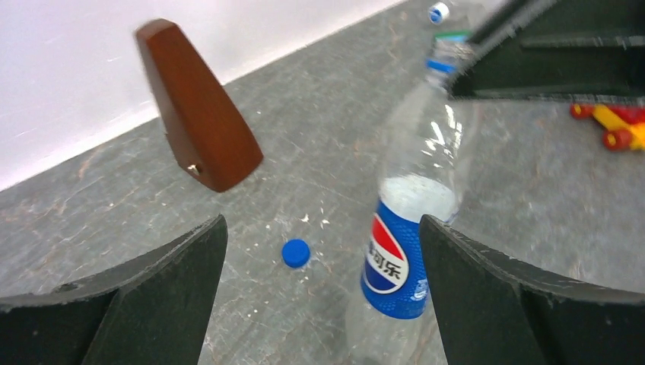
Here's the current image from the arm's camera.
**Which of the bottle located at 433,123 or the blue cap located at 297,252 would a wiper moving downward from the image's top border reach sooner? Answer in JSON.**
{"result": "the bottle"}

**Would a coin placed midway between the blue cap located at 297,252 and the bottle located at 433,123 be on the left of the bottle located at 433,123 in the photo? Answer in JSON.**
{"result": "yes"}

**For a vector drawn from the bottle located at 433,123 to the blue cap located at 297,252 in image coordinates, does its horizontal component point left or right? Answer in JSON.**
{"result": "left"}

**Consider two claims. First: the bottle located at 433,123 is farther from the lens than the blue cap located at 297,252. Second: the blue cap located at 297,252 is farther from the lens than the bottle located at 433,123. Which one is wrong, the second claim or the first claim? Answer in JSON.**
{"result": "the first claim"}

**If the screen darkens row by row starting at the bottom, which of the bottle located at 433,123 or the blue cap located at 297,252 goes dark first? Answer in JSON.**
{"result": "the blue cap"}

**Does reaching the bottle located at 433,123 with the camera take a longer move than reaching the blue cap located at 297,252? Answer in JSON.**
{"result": "no"}

